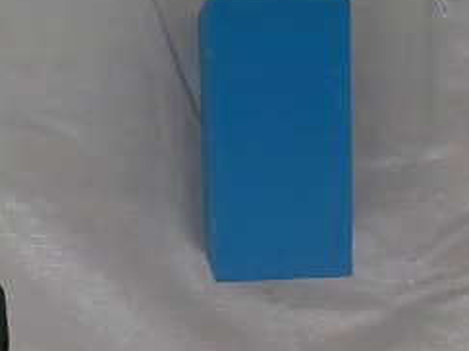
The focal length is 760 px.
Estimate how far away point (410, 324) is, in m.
0.260
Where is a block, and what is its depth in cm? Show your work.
Position in the image: (275, 53)
Endpoints: (202, 139), (349, 137)
Apparent size = √((349 - 202)² + (139 - 137)²) = 147 px
Actual size ≈ 4.1 cm
Distance = focal length · actual size / apparent size = 760 · 4.1 / 147 = 21.2 cm
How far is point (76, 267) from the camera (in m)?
0.245
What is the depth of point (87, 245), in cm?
24.4
